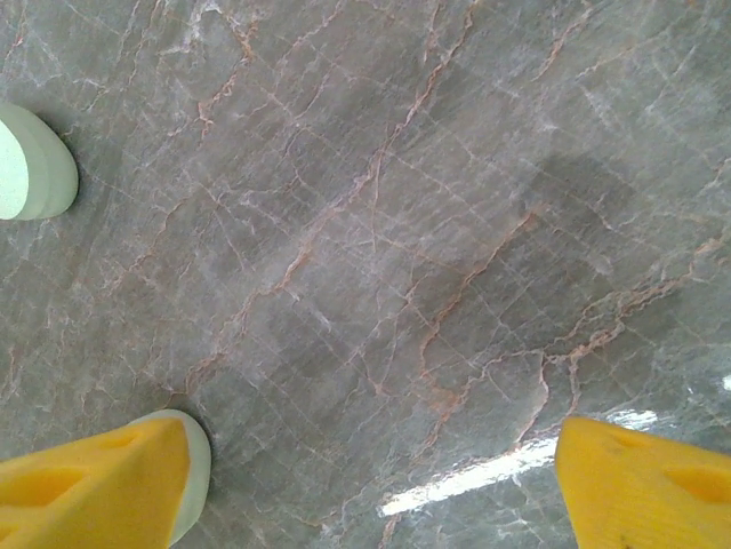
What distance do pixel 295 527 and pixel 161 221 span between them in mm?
139

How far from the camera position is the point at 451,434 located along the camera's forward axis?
0.15 m

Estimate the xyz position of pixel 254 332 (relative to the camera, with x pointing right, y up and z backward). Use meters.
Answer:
(-0.046, -0.024, -0.176)

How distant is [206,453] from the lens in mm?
193

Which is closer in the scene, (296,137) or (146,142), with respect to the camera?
(296,137)

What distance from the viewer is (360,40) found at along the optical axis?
0.14m

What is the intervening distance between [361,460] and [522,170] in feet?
0.38

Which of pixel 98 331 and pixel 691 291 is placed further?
pixel 98 331

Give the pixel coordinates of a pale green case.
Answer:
(197, 463)

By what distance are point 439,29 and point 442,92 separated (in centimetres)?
1.8

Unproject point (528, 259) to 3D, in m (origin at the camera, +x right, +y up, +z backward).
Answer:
(0.047, 0.003, -0.132)

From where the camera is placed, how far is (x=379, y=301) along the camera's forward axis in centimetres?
15.3

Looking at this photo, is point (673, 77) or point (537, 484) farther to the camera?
point (537, 484)

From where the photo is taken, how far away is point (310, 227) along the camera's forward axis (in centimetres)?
15.9

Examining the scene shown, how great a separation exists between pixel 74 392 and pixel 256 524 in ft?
0.39

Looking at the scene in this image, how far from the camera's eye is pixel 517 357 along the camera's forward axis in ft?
0.45

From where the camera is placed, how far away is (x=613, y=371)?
0.417 ft

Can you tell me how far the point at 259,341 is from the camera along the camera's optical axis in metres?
0.18
